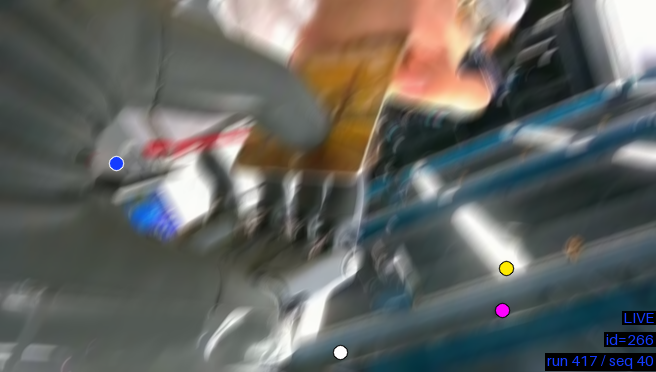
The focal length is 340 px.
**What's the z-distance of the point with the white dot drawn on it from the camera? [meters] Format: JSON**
{"answer_m": 2.54}

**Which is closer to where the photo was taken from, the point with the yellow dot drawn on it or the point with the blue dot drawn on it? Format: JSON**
{"answer": "point with the blue dot drawn on it"}

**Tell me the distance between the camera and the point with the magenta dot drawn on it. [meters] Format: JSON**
{"answer_m": 2.23}

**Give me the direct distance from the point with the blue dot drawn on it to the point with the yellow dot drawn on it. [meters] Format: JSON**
{"answer_m": 2.45}

